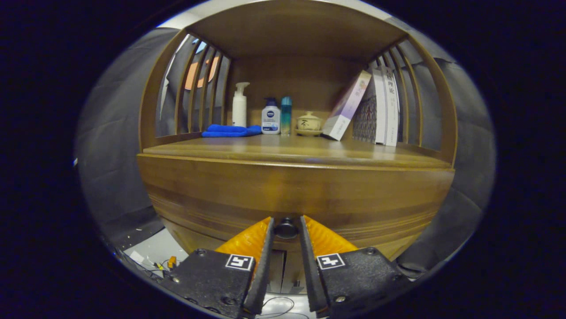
From this vantage point, how far off is point (227, 197)? Reply in plain English.
Answer:
The depth is 0.151 m.
Taking depth into account, what's the distance between point (350, 174) and point (359, 86)? Reply in plain English.
Answer:
I'd say 0.303 m.
Is point (234, 105) less than 0.94 m from the camera? (yes/no)
Answer:
yes
What's the distance to point (359, 86) from the camera position? Reply in plain English.
Answer:
Somewhere near 0.277 m.
Distance of point (239, 103) relative to point (314, 135)? Reply in plain English.
Answer:
Straight line: 0.256 m.
How far away from the viewer does point (350, 174) sit? Reply in plain English.
Answer:
Somewhere near 0.130 m.
Given point (288, 186) and point (314, 135), return the one closer to the camera. Reply in plain English.
Answer:
Point (288, 186), by the look of it.
